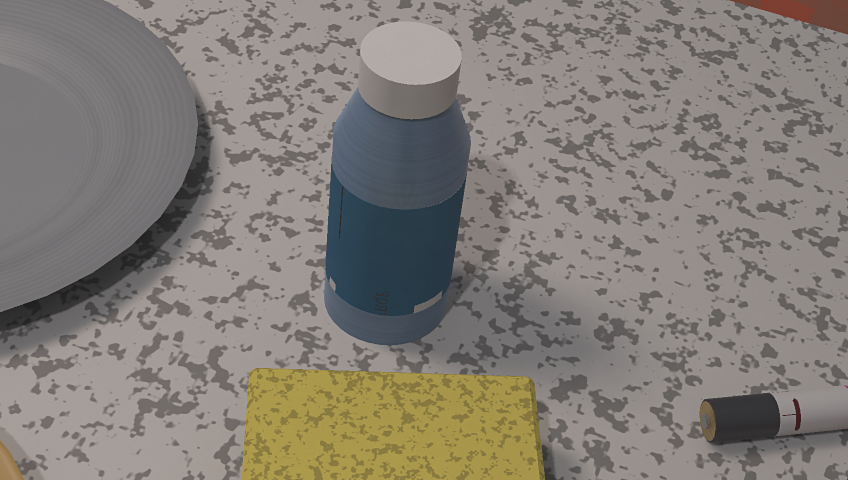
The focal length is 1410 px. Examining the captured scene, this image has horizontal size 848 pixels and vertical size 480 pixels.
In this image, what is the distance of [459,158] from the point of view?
0.43m

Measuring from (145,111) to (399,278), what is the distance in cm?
13.8

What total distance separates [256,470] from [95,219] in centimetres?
13.4

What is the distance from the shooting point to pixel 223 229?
0.51 m

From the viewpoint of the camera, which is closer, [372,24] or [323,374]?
[323,374]

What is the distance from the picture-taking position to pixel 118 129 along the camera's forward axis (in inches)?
20.77

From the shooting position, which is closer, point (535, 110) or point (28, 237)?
point (28, 237)

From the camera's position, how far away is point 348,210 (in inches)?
17.36

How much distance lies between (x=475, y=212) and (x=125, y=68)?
0.484ft

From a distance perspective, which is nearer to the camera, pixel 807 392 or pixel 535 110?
pixel 807 392

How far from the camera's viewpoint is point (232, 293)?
0.49m

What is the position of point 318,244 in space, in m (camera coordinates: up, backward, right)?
(-0.002, -0.508, -0.038)

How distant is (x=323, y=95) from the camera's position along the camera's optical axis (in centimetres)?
56.6

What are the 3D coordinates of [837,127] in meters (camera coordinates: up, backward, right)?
(0.046, -0.581, 0.170)

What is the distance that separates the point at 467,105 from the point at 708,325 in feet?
0.46

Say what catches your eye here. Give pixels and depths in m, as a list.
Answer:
- bottle (397,187): 0.426 m

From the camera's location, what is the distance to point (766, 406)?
1.493ft

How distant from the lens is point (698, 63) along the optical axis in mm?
603
